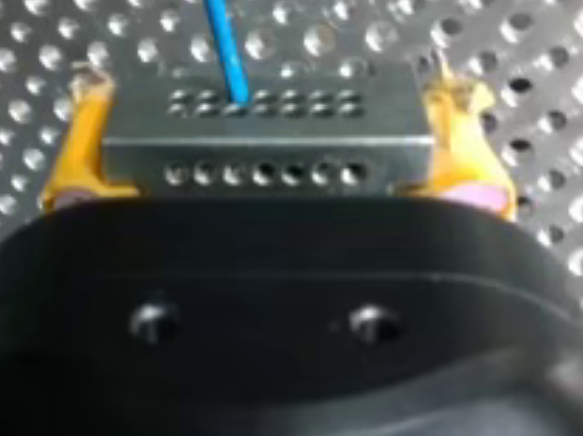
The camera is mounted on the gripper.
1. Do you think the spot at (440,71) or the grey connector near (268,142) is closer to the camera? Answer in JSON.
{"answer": "grey connector near (268,142)"}
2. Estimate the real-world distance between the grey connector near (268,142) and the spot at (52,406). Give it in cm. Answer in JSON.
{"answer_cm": 5.6}
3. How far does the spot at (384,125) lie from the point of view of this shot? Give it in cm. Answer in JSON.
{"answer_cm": 12.0}
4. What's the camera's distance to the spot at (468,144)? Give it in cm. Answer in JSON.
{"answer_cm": 12.6}
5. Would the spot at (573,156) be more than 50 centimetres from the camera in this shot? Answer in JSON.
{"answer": false}
